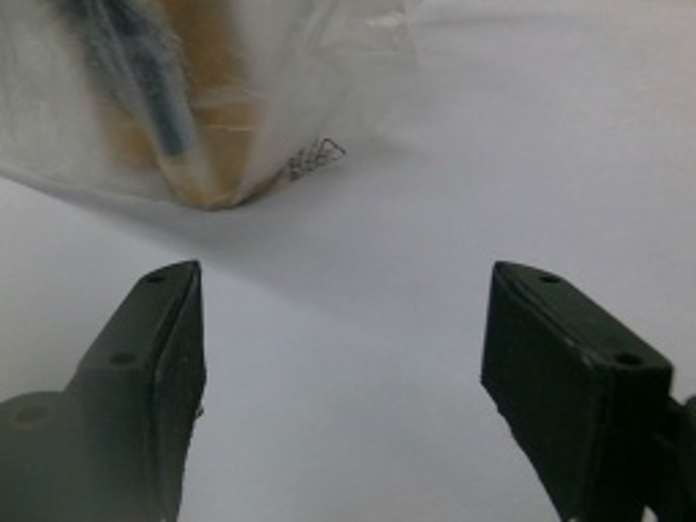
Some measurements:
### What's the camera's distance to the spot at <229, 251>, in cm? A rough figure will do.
25 cm

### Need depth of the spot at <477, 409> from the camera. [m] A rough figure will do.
0.18 m

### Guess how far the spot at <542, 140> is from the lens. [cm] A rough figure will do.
28 cm

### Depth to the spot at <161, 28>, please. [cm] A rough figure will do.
22 cm

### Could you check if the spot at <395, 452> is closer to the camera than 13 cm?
no

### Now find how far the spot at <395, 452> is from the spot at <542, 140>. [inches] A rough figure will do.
7 in

